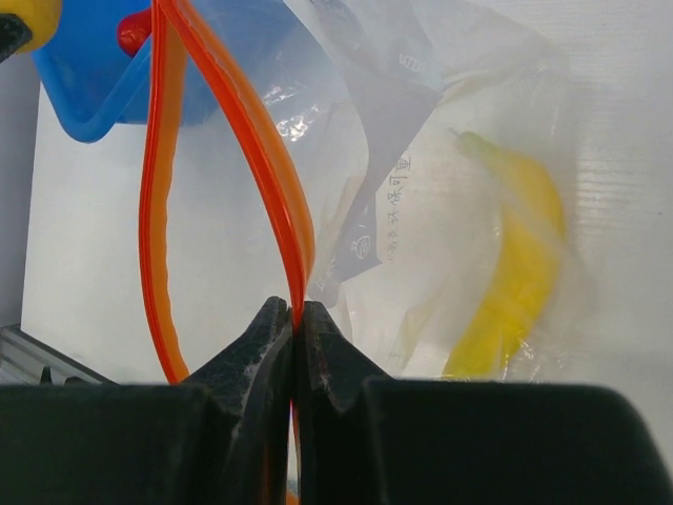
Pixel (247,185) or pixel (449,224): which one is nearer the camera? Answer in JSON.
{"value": "pixel (449,224)"}
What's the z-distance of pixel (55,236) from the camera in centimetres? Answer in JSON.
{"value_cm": 58.1}
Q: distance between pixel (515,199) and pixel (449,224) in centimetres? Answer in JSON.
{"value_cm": 4.8}
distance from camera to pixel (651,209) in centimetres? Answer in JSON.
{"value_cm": 28.7}
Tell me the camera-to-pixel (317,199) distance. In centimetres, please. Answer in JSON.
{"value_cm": 38.1}
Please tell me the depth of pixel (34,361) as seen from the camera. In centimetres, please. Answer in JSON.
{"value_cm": 60.8}
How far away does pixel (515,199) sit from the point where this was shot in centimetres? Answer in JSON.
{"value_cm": 32.2}
